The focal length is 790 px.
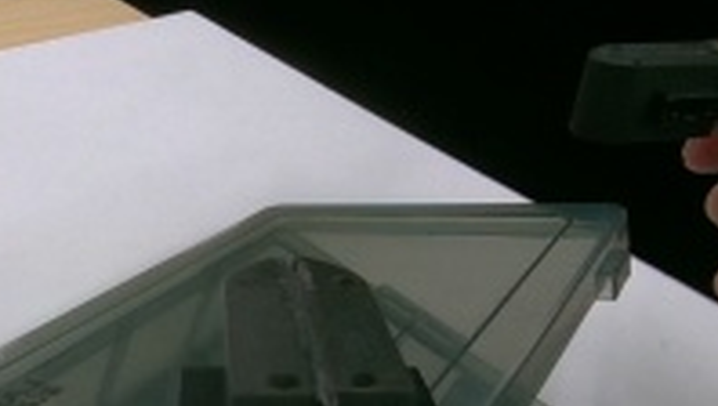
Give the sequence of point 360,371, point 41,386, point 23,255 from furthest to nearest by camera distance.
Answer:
point 23,255, point 41,386, point 360,371

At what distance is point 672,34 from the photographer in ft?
2.94

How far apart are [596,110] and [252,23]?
93.1 cm

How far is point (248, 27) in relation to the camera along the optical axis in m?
1.12

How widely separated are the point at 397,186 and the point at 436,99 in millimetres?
543

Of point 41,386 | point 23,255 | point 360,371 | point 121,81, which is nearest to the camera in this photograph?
point 360,371

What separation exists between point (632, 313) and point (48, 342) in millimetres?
348

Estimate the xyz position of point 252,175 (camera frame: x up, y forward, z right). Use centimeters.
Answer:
(1.5, 42.9, -5.9)

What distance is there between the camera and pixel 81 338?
0.22 metres

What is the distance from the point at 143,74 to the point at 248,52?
0.353ft

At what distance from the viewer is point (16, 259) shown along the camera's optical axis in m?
0.30

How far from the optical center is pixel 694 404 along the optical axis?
1.357 ft

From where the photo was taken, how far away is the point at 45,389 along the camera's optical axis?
203 millimetres

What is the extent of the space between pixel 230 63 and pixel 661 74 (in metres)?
0.35

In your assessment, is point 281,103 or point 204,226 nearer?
point 204,226

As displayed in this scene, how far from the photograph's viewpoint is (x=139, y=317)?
0.24 m

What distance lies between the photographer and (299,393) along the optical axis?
0.254 ft

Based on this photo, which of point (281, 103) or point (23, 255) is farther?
point (281, 103)

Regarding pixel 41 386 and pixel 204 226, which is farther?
pixel 204 226

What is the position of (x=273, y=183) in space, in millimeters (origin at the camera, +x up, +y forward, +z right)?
(11, 431, -47)

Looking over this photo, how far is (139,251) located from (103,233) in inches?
0.73

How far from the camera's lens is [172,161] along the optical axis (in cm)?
40.9

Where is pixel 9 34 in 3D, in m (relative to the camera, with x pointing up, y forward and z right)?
(0.114, 0.501, -0.232)
